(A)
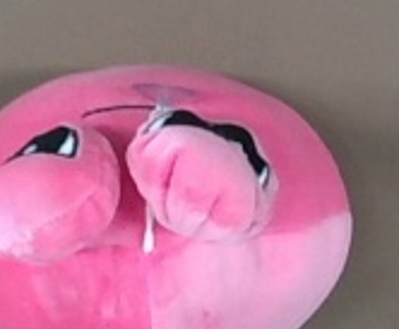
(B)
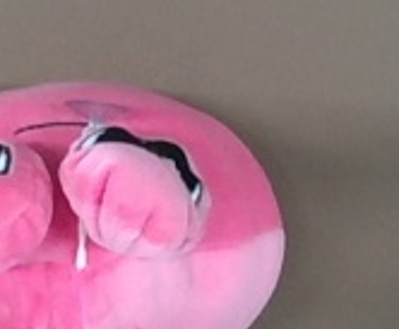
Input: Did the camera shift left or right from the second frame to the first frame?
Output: left
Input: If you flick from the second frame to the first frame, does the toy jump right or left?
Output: right
